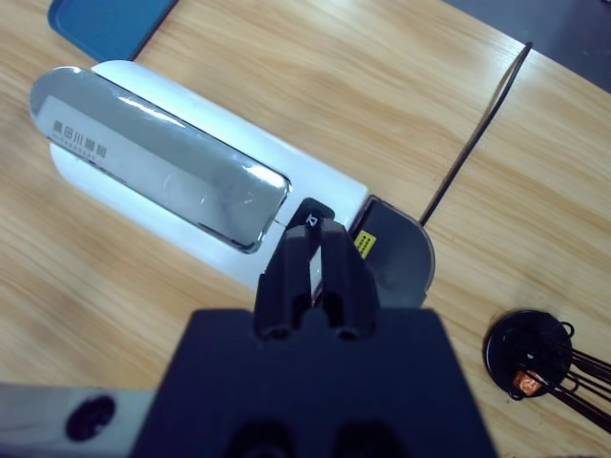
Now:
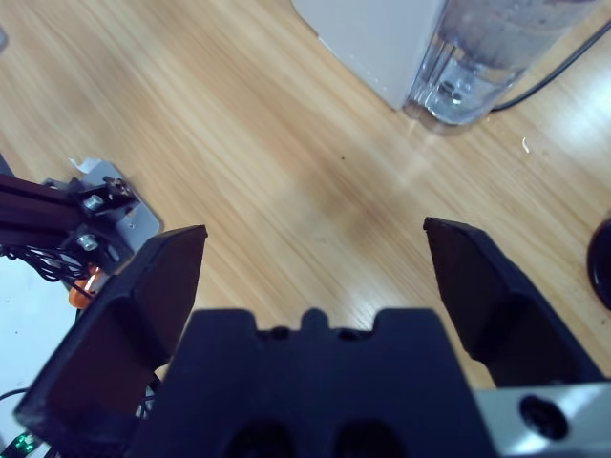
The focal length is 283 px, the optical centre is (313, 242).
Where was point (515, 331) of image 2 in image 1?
on the gripper
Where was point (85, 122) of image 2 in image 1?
[63, 358]
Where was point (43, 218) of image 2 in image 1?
out of view
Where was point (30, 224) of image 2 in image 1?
out of view
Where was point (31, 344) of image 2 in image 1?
out of view
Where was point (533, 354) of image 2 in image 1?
on the gripper
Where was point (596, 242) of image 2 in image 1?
[485, 348]
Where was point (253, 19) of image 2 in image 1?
hidden
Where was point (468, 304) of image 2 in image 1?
on the gripper
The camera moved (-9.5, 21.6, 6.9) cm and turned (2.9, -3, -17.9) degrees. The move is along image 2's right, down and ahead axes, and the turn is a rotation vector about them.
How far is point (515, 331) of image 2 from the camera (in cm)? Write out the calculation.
Same point in image 1: it moves with the camera, so can't triangulate
Estimated depth ≈ 7.4 cm
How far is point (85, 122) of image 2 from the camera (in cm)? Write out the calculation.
Same point in image 1: (63, 358)
Lens distortion: small
With the camera's turn undone = (63, 358) rotated by (-2.9, 3, 17.9) degrees = (60, 291)
Disparity in y = 291 − 122 = 169 px
Pixels from centre = 291 − 242 = 49 px
Depth = (focal length × move down − pixels from centre × move ahead) ÷ disparity = (283 × 21.6 − 49 × 6.9) ÷ 169 = (6112.8 − 338.1) ÷ 169 = 5774.7 ÷ 169 = 34.2 cm
